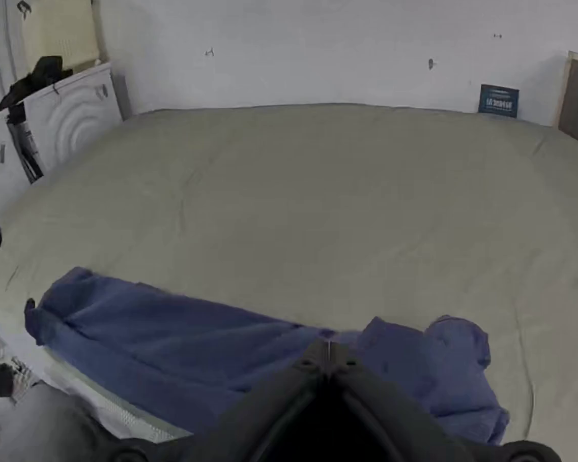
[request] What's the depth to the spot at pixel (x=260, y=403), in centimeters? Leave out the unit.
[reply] 7.2
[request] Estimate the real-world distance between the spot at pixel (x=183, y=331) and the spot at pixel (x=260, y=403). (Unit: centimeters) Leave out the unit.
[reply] 28.6
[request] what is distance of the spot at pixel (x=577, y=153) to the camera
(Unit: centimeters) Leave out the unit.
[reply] 54.4
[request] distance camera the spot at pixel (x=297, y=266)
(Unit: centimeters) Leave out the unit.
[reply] 40.2
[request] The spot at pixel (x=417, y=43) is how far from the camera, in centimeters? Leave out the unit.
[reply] 88.6
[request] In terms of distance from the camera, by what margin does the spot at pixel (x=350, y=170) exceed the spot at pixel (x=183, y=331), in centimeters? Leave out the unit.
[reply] 28.4
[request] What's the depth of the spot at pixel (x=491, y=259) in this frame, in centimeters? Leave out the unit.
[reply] 35.5
